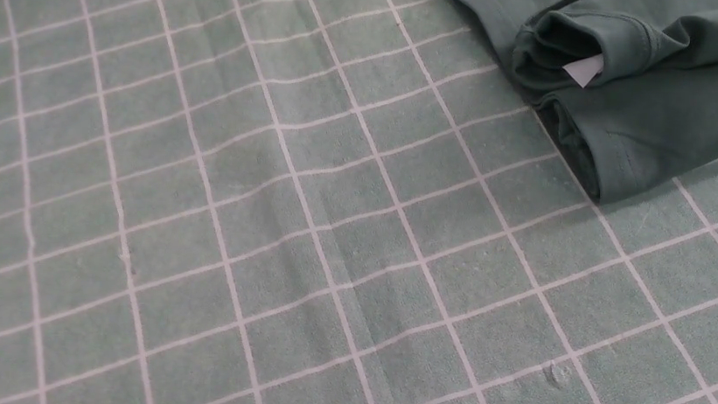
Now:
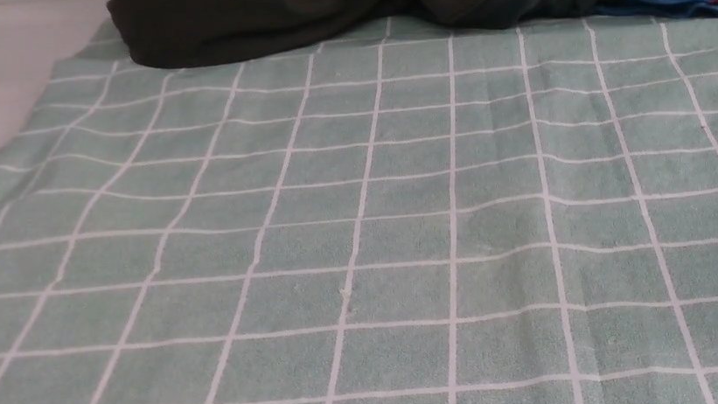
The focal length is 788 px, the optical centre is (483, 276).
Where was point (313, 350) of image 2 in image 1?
[114, 316]
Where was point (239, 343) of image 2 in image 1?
[46, 325]
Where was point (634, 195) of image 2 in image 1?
[351, 108]
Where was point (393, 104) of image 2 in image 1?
[108, 42]
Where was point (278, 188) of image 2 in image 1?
[25, 161]
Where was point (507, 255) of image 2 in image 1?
[257, 191]
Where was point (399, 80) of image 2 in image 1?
[106, 13]
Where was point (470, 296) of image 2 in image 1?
[234, 236]
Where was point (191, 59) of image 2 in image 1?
out of view
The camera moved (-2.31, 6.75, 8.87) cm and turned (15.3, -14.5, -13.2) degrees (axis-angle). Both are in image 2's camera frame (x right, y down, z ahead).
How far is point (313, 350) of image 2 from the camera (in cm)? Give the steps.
In image 1: (114, 316)
Lens distortion: small
Without the rotation = (114, 316) rotated by (-15.3, 14.5, 13.2) degrees = (303, 461)
Shift in y = 461 − 350 = 111 px
Pixels from centre = 461 − 276 = 185 px
Depth = (focal length × move down − pixels from centre × move ahead) ÷ shift = (788 × 6.75 − 185 × 8.87) ÷ 111 = (5319 − 1640.95) ÷ 111 = 3678.05 ÷ 111 = 33.1 cm
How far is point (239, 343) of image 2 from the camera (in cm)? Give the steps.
In image 1: (46, 325)
Lens distortion: small
Without the rotation = (46, 325) rotated by (-15.3, 14.5, 13.2) degrees = (245, 453)
Shift in y = 453 − 343 = 110 px
Pixels from centre = 453 − 276 = 177 px
Depth = (focal length × move down − pixels from centre × move ahead) ÷ shift = (788 × 6.75 − 177 × 8.87) ÷ 110 = (5319 − 1569.99) ÷ 110 = 3749.01 ÷ 110 = 34.1 cm
